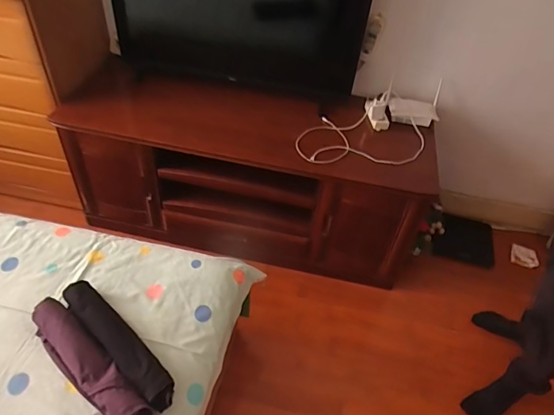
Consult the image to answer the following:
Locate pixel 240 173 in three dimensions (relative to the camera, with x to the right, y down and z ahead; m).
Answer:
(-0.140, -0.127, 1.617)

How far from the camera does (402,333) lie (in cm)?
163.9

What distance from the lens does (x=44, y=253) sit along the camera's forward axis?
1.205 m

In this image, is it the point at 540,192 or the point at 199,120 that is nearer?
the point at 199,120

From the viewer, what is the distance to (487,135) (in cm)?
178.1

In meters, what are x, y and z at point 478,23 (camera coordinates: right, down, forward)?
(0.720, -0.659, 1.532)

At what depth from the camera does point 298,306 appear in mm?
1702

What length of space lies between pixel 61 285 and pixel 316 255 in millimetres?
930

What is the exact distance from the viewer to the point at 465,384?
1.498m

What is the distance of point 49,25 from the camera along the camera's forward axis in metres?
1.371

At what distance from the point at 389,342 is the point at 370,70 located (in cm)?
102.4

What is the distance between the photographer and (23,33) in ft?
5.234

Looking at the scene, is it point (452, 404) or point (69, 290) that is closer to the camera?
point (69, 290)

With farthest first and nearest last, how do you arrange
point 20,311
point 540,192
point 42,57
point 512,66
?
point 540,192, point 512,66, point 42,57, point 20,311

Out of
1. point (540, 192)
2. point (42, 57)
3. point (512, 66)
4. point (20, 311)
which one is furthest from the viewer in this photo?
point (540, 192)

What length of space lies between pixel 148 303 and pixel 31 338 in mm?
281

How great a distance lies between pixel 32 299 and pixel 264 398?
2.655 ft

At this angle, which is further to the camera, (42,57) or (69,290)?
(42,57)

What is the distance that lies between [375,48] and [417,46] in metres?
0.158

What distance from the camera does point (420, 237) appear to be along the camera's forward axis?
1.782 m

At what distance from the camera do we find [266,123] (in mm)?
1530

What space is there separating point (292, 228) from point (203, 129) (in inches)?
25.49

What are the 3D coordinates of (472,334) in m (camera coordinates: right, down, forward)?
(0.748, 0.486, 1.639)
